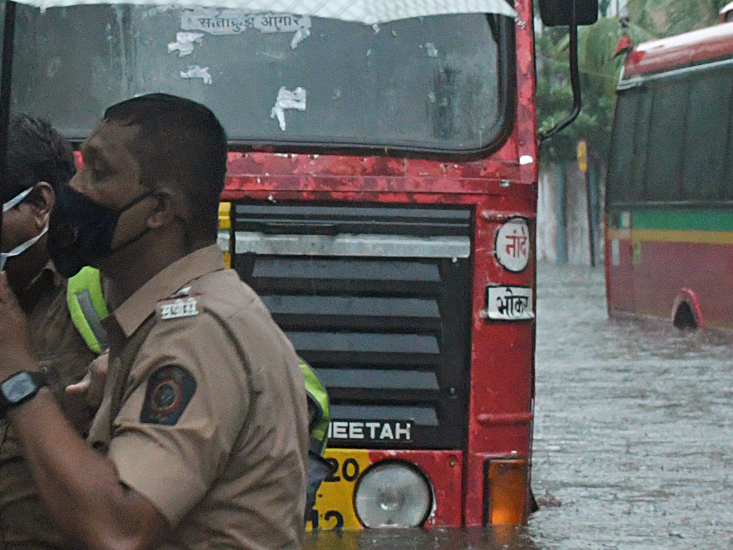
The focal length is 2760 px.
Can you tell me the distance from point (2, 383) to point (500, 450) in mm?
3498

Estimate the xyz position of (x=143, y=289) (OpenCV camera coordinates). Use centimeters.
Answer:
(-38, 3, 471)

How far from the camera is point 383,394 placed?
7.73m

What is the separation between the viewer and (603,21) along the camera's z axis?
61.8 meters

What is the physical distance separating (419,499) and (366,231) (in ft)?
2.50

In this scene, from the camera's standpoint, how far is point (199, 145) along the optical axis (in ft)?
15.4

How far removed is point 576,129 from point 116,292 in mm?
50492

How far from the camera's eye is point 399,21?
7.17 meters

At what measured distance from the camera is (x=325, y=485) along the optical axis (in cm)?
769

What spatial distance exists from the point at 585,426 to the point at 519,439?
19.6ft

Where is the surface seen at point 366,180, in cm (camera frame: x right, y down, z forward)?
(0, -26, 764)

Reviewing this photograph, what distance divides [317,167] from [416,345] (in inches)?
22.8

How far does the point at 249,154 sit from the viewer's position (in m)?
7.60

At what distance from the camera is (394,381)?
7.73m

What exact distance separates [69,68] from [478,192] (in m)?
1.19

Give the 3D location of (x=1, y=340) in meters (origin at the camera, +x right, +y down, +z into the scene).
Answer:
(-0.60, 0.11, 4.49)

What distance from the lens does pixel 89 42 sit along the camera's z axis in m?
7.58

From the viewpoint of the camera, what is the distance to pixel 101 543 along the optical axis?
4.37m
